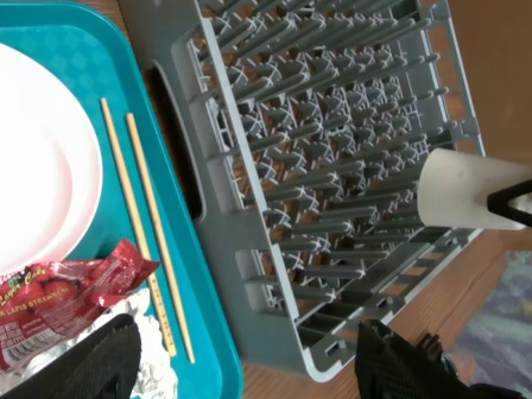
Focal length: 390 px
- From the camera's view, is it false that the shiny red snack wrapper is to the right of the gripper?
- yes
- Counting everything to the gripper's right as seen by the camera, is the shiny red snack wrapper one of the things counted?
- no
